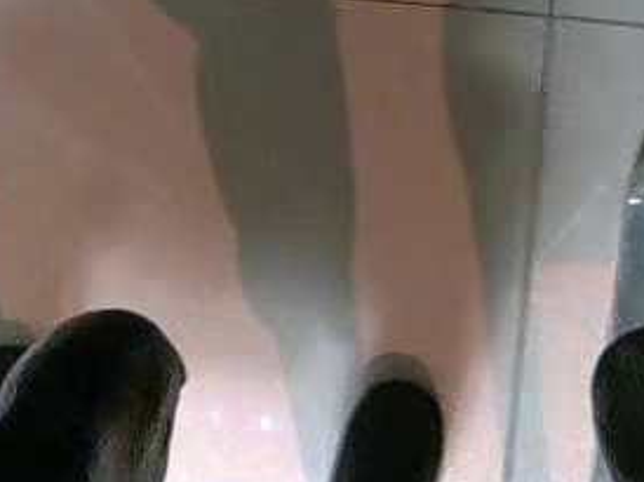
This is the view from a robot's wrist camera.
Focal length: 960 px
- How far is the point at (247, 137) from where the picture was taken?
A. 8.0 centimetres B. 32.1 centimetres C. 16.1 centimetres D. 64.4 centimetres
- D
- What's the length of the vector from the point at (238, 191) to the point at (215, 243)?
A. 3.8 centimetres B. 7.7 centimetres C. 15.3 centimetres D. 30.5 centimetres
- A
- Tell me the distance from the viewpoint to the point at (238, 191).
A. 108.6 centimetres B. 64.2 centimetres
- B
